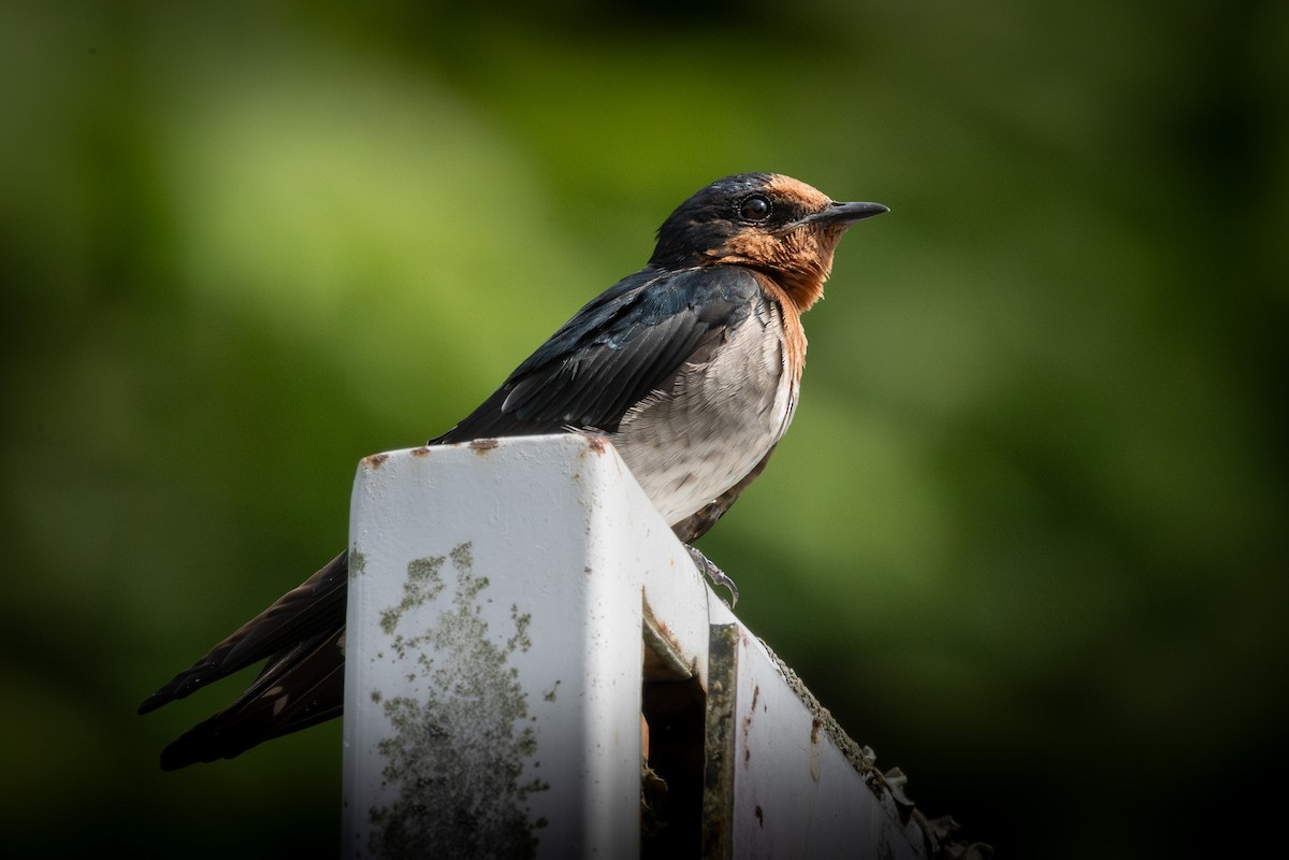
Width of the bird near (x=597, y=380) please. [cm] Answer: Approx. 4.9 cm.
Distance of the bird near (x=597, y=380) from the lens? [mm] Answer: Approx. 370 mm.
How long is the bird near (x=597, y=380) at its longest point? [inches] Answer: Approx. 5.5 in.
